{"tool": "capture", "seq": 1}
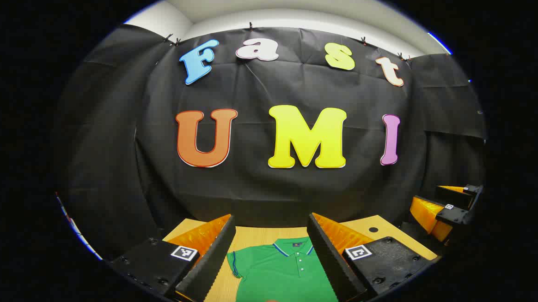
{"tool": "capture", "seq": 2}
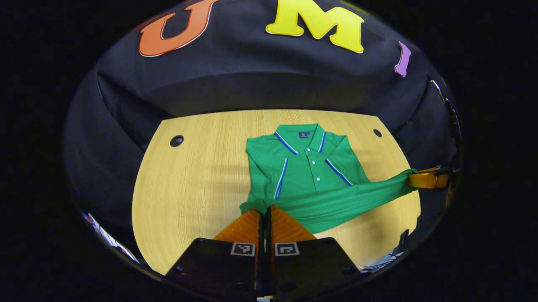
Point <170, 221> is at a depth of 22 centimetres.
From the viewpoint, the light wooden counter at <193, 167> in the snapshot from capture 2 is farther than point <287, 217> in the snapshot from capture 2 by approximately 22 centimetres.
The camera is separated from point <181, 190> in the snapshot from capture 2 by 28 centimetres.
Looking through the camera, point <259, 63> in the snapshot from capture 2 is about 31 centimetres away.
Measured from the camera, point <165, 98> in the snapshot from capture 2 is 34 centimetres away.
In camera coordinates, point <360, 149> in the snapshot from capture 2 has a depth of 39 centimetres.
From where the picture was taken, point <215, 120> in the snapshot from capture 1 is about 62 centimetres away.
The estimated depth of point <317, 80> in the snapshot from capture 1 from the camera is 61 centimetres.
